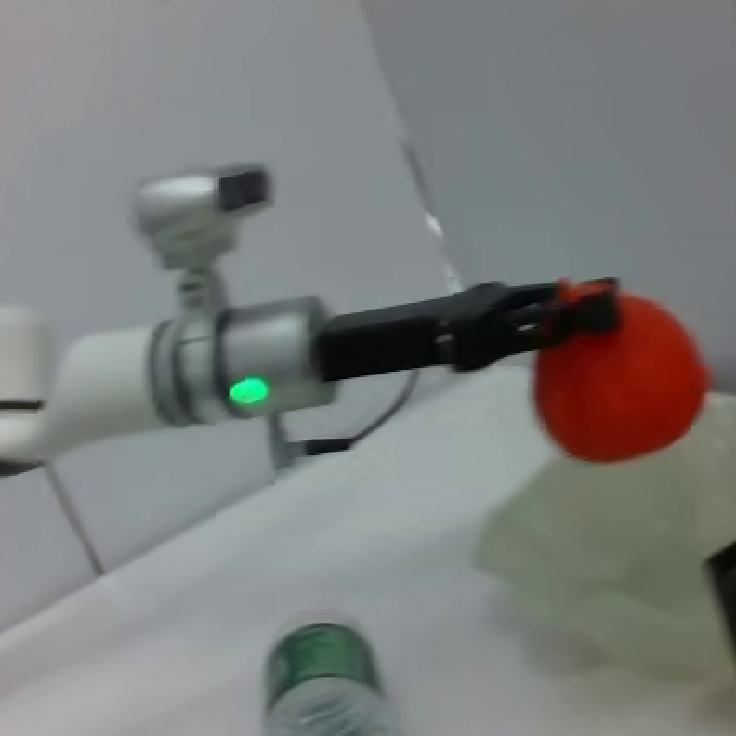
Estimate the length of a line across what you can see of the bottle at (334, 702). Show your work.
True size ≈ 5.8 cm
Edges: (266, 702), (389, 702)
Size in the image = 389 − 266 = 123 px
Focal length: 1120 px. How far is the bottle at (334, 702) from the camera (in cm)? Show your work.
Distance = focal length × true size / size in the image = 1120 × 5.8 / 123 = 52.8 cm
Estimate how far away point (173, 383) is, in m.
0.557
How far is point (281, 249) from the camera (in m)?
1.003
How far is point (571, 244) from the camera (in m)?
0.908
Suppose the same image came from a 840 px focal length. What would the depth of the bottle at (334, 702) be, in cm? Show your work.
Distance = focal length × true size / size in the image = 840 × 5.8 / 123 = 39.6 cm
